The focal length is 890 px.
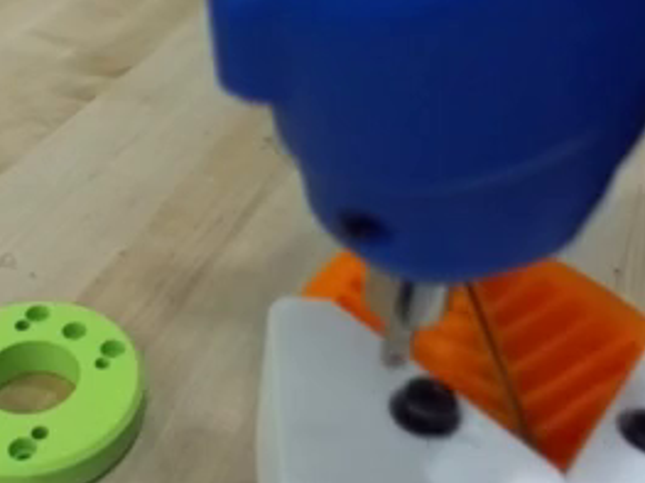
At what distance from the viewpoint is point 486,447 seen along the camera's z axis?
93 millimetres

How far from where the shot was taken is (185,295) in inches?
16.04

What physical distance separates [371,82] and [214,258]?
13.92 inches

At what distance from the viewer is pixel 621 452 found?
0.313 feet

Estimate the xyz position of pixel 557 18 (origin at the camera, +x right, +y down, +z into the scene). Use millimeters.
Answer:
(19, -18, 74)

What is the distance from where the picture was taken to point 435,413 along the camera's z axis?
0.095m

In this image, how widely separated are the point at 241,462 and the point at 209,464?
0.012 m

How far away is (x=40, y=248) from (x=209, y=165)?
108 mm

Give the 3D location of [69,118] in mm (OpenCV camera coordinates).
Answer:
(-148, -72, 507)

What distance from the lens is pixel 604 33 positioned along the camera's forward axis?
7.7cm

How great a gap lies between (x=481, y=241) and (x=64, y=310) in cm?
30.0

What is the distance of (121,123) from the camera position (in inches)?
19.96

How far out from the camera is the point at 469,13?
73 millimetres

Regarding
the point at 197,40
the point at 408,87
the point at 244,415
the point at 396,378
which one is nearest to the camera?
the point at 408,87

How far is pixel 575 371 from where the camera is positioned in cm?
11.4

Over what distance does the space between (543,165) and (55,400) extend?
1.001ft

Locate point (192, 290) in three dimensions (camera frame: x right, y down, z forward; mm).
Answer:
(-60, 23, 411)

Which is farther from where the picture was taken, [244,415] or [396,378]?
[244,415]

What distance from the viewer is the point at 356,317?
0.113m

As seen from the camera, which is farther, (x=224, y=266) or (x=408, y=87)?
(x=224, y=266)

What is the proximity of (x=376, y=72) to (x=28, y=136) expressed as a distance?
0.448 m

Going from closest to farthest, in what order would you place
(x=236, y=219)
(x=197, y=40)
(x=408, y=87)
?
(x=408, y=87), (x=236, y=219), (x=197, y=40)
